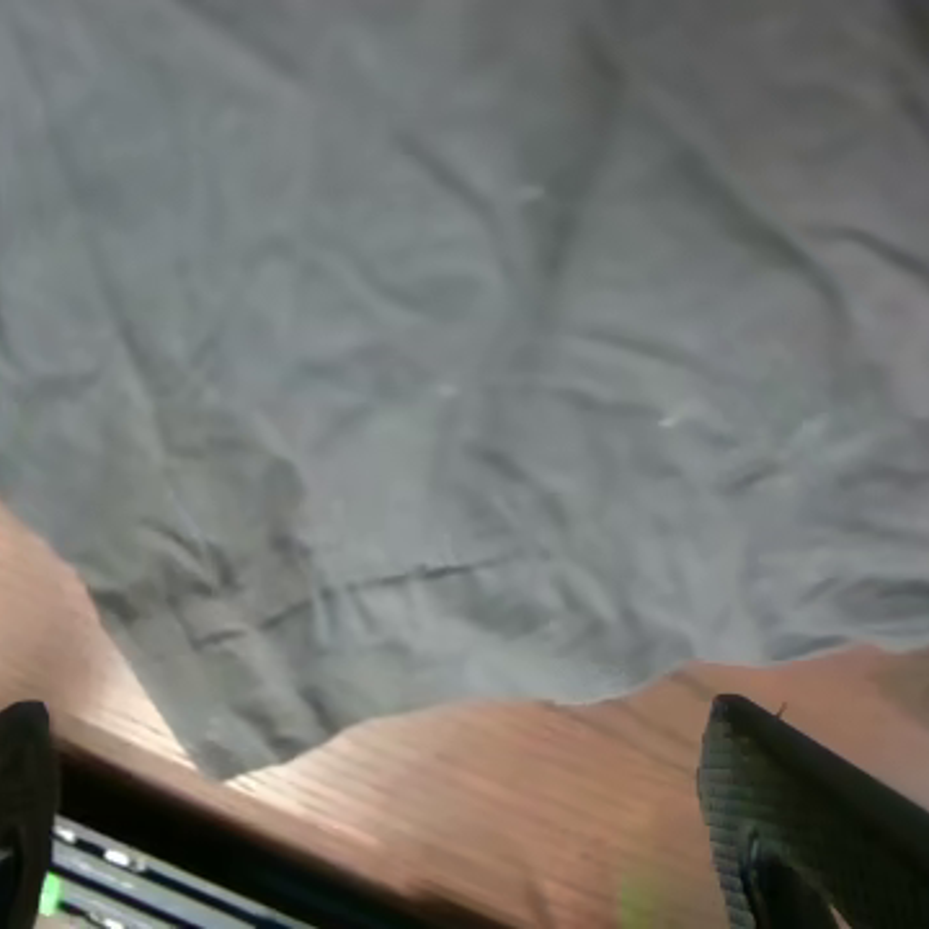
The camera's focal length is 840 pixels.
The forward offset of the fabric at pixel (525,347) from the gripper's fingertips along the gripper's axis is 0.119 meters.
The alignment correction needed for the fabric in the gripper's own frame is 0.035 meters to the right and 0.014 meters up.
